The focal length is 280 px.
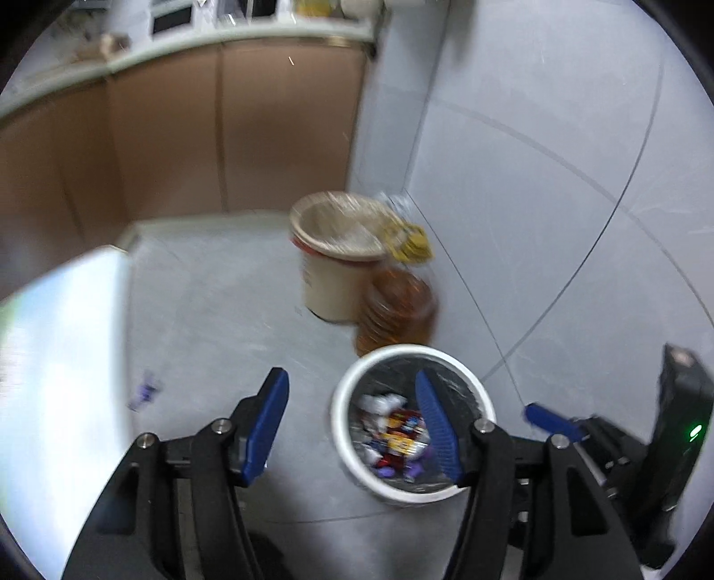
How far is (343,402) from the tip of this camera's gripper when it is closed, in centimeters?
24.0

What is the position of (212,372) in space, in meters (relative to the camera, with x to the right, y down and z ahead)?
(-0.351, 0.178, 0.602)

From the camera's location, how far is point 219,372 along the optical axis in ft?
1.99

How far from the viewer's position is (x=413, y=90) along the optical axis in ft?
1.77

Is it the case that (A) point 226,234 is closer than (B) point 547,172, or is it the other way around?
(B) point 547,172

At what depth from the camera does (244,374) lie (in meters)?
0.62

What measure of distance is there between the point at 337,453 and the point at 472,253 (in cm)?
49.4

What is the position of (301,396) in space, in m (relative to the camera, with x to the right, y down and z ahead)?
(-0.122, 0.224, 0.605)

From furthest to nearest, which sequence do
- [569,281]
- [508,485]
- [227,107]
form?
[227,107]
[569,281]
[508,485]

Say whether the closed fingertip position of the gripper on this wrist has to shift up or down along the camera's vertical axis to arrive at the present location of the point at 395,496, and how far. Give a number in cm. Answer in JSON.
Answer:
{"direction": "down", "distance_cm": 20.1}

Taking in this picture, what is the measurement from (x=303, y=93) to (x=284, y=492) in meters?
1.03

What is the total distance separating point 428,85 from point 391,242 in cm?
45.9

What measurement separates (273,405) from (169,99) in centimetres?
97.8

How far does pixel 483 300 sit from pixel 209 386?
2.058 feet

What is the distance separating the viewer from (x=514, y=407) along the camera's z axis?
0.35 meters

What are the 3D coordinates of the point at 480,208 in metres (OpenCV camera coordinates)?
(0.226, -0.166, 0.435)

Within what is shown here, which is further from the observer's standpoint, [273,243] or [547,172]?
[273,243]

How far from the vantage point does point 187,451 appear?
64 millimetres

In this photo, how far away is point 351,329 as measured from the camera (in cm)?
75.8

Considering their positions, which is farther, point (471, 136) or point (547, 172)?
point (471, 136)

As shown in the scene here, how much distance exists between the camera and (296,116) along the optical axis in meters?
0.70

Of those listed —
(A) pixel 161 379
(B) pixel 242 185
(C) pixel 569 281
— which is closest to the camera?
(C) pixel 569 281

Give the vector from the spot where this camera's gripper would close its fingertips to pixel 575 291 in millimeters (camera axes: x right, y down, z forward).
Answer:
(268, -46, 120)

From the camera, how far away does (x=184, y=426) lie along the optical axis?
19.40 inches

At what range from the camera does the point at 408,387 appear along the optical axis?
48.1 cm

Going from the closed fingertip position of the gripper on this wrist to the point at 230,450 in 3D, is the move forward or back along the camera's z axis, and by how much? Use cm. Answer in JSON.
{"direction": "back", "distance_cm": 6.4}

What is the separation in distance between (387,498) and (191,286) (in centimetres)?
80.5
